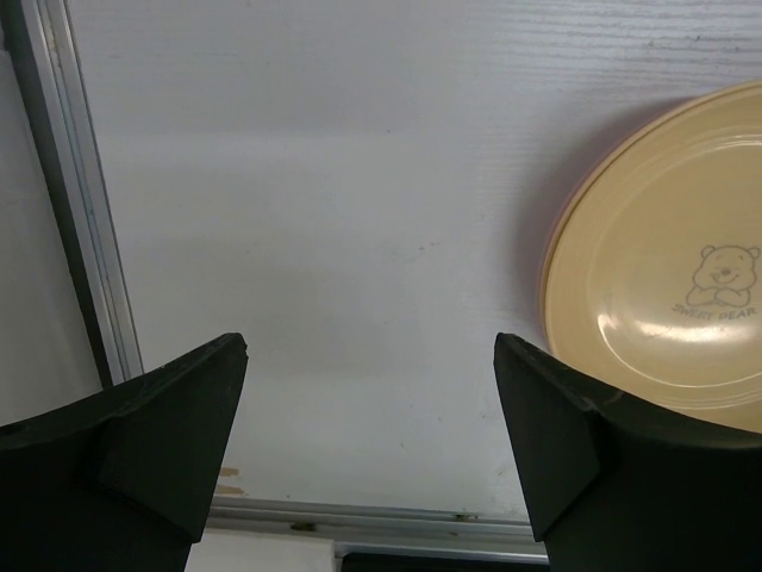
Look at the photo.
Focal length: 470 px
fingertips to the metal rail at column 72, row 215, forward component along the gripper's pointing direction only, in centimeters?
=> 17.5
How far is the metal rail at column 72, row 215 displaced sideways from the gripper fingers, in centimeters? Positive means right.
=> -22.2
